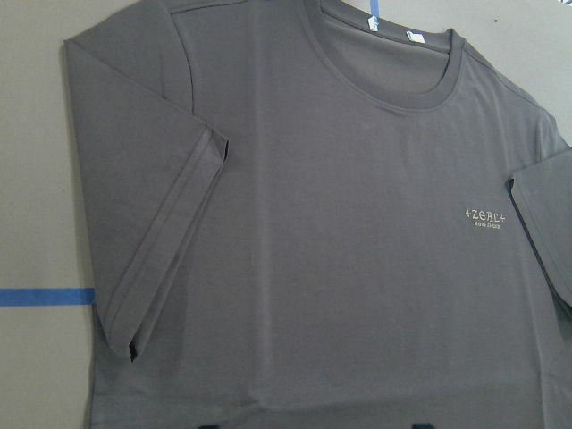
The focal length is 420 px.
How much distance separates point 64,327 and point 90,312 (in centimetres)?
1.6

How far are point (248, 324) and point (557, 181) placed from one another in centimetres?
39.8

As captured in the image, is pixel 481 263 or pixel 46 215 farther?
pixel 481 263

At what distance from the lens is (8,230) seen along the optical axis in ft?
0.801

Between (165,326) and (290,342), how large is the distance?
9.0 centimetres

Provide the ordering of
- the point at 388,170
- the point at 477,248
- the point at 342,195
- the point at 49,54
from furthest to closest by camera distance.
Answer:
the point at 477,248, the point at 388,170, the point at 342,195, the point at 49,54

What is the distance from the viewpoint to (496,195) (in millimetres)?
430

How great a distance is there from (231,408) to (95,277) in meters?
0.122

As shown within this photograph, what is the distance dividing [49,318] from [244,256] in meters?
0.127

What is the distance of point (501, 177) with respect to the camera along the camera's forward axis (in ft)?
1.445

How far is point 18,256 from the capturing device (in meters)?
0.243

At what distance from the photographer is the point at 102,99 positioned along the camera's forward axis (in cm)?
28.4

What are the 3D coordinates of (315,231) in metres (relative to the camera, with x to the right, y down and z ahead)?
(0.023, 0.012, 0.331)

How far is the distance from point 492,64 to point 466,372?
0.343m

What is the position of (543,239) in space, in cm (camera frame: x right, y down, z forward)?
(27.4, 2.4, 44.2)

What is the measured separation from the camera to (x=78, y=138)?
0.271m

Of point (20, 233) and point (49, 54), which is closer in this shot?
point (20, 233)

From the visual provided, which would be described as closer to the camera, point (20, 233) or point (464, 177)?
point (20, 233)

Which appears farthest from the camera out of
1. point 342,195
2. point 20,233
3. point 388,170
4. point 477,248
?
point 477,248

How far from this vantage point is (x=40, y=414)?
23.1 centimetres

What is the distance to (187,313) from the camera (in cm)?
27.6

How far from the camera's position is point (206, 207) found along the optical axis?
11.65 inches

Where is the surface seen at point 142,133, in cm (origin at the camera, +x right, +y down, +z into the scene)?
(-10.0, -5.8, 28.9)
